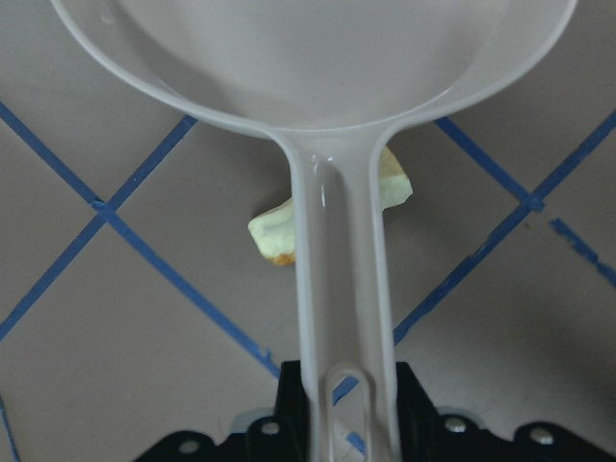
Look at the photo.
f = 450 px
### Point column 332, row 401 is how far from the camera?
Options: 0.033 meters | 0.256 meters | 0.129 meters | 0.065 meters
0.129 meters

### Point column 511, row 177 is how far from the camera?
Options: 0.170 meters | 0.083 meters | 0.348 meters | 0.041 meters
0.348 meters

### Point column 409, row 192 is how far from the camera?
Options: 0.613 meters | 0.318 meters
0.318 meters

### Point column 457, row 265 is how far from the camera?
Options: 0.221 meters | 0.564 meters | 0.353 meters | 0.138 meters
0.353 meters

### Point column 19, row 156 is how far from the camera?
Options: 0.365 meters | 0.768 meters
0.365 meters

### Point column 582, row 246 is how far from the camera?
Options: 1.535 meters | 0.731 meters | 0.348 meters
0.348 meters

